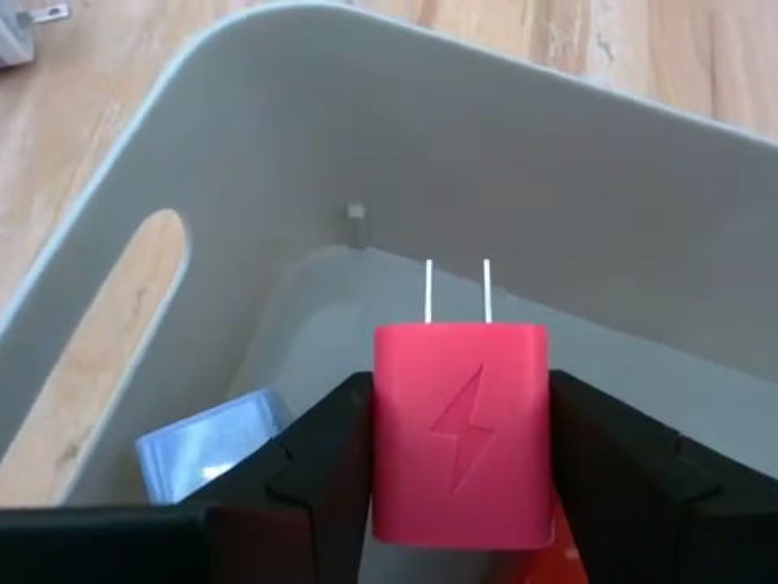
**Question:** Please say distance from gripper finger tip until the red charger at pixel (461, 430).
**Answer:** 1.9 centimetres.

